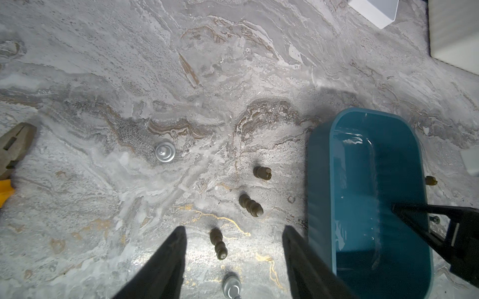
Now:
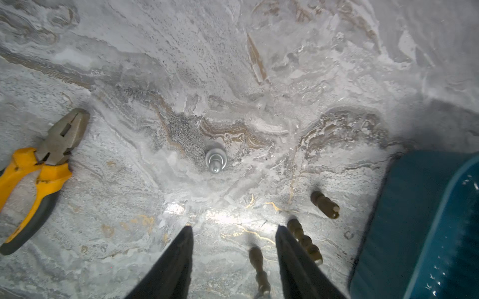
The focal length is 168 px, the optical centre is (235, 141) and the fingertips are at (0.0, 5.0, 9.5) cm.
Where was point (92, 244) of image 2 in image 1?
[38, 266]
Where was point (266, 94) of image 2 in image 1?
[201, 95]
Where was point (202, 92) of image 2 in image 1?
[146, 99]
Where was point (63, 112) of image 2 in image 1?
[6, 131]
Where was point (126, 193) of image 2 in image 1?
[78, 201]
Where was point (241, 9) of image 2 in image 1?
[171, 37]
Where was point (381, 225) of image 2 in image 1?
[311, 185]
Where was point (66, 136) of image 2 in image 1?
[10, 149]
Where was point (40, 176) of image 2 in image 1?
out of view
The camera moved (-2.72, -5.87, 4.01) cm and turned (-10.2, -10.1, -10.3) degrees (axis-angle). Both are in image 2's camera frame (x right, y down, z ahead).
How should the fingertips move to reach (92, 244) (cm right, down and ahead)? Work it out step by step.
Same point in image 1: (38, 266)
Lens distortion: small
Without the rotation = (38, 266) rotated by (10.2, 10.1, 10.3) degrees = (97, 184)
Shift in y = 184 − 244 = -60 px
Pixels from centre = 184 − 141 = 43 px
Depth = (focal length × move down − pixels from centre × move ahead) / shift = (168 × (-5.87) − 43 × 4.01) / (-60) = (-986.16 − 172.43) / (-60) = -1158.59 / (-60) = 19.3 cm
Right of the camera ≈ -16.6 cm
Down from the camera ≈ 11.2 cm
From the fingertips = (right, down, depth) − fingertips = (-16.6, 11.2, 19.3) − (0.0, 5.0, 9.5) = (-16.6, 6.2, 9.8) cm
If I closed now, would that point be between the fingertips? no
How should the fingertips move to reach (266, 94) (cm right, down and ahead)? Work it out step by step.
Same point in image 1: (201, 95)
Lens distortion: small
Without the rotation = (201, 95) rotated by (10.2, 10.1, 10.3) degrees = (242, 59)
Shift in y = 59 − 94 = -35 px
Pixels from centre = 59 − 141 = -82 px
Depth = (focal length × move down − pixels from centre × move ahead) / shift = (168 × (-5.87) − (-82) × 4.01) / (-35) = (-986.16 − (-328.82)) / (-35) = -657.34 / (-35) = 18.8 cm
Right of the camera ≈ 3.4 cm
Down from the camera ≈ -4.9 cm
From the fingertips = (right, down, depth) − fingertips = (3.4, -4.9, 18.8) − (0.0, 5.0, 9.5) = (3.4, -9.9, 9.3) cm
If I closed now, would that point be between the fingertips? no
